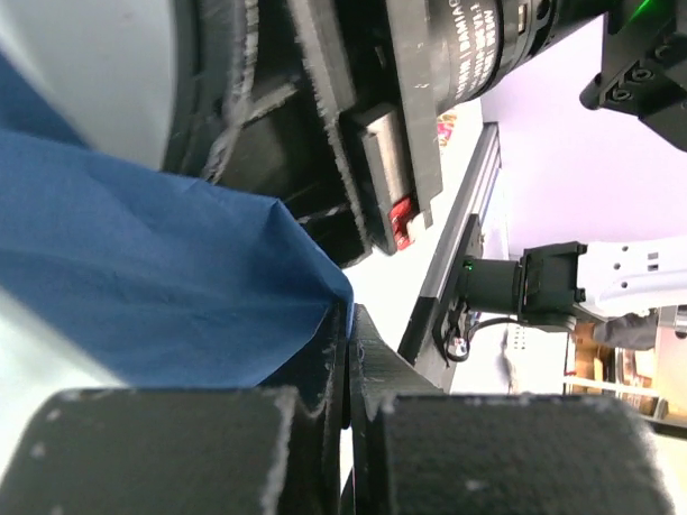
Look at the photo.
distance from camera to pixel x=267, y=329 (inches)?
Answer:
The camera is 5.7 in from pixel x=267, y=329.
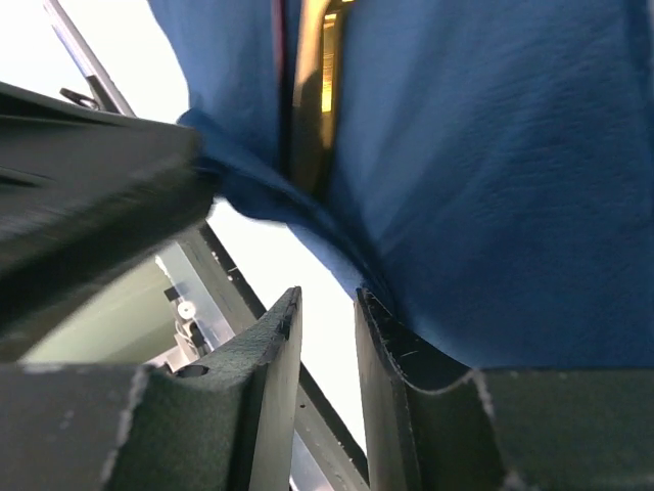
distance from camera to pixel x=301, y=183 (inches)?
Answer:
The camera is 5.8 in from pixel x=301, y=183.
